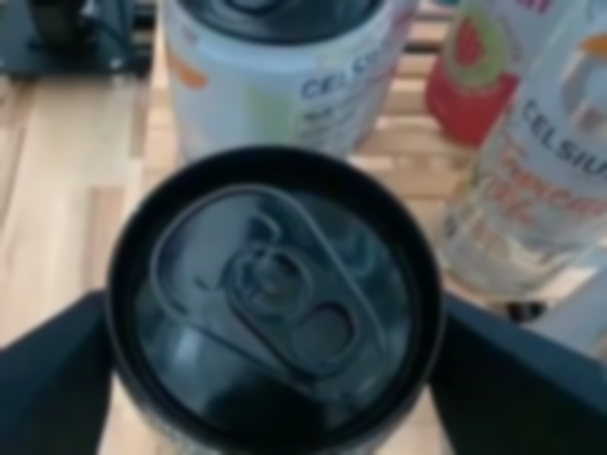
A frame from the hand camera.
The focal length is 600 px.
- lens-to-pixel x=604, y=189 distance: 20.0 centimetres
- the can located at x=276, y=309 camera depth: 9.4 centimetres
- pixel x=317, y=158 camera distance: 10.6 centimetres
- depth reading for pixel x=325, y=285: 9.7 centimetres
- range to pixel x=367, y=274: 10.1 centimetres
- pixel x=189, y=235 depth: 9.9 centimetres
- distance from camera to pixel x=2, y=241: 43.5 centimetres
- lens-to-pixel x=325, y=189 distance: 10.7 centimetres
